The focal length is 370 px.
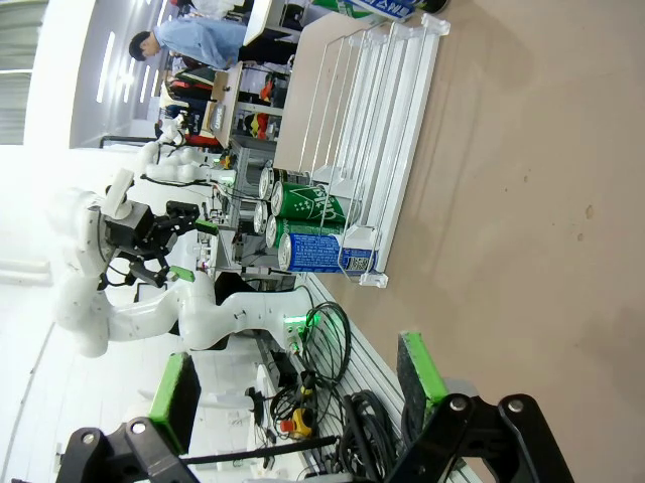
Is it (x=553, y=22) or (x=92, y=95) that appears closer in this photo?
(x=553, y=22)

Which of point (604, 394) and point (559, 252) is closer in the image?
point (604, 394)

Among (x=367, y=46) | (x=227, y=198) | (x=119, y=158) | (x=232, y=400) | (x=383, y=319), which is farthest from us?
(x=119, y=158)

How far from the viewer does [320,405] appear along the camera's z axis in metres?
0.99

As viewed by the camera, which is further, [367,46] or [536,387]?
[367,46]

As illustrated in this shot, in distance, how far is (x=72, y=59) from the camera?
9.447 feet

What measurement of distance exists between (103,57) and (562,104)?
5.16 m

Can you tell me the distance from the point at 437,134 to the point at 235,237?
3.44m

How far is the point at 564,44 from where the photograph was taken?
0.827ft

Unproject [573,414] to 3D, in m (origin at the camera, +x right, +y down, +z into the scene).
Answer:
(0.210, 0.138, 0.233)

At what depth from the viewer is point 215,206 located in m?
3.23

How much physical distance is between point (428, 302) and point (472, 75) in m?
0.28

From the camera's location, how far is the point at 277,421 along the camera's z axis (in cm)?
108.0

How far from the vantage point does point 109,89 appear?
425.2cm

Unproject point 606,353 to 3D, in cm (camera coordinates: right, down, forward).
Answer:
(22.2, 8.2, 21.8)

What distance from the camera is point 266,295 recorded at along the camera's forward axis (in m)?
1.08

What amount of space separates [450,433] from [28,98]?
14.926 feet

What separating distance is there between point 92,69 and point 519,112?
15.734ft

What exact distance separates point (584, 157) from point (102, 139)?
4840 mm

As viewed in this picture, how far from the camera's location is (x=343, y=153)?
2.153 ft

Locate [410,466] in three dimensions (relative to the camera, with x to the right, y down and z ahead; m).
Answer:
(0.021, 0.053, 0.077)

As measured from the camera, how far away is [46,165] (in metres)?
3.17

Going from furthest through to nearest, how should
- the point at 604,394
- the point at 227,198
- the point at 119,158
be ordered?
the point at 119,158
the point at 227,198
the point at 604,394
